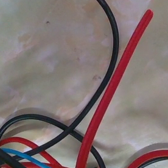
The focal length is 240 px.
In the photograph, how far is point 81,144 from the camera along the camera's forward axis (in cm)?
14.1

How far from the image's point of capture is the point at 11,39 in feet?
0.472

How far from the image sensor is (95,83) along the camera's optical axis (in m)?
0.135

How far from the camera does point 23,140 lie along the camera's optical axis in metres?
0.146

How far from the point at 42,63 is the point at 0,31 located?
0.032 meters

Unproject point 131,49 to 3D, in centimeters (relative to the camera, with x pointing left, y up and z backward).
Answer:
(-2.6, 1.9, -12.7)

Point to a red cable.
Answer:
[110, 97]

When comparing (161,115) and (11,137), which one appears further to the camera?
(11,137)

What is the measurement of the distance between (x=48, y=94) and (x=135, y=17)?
0.217 ft

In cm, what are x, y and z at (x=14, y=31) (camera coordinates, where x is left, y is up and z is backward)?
(4.1, 3.1, -14.3)

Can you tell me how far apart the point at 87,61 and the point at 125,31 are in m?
0.027

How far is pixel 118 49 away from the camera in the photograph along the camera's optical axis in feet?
0.426

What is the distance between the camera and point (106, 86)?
134 millimetres

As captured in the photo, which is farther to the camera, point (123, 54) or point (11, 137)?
point (11, 137)

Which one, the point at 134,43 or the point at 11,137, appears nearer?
the point at 134,43

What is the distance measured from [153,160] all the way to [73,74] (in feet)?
0.221

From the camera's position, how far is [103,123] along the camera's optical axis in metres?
0.137

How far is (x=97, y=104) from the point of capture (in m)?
0.137
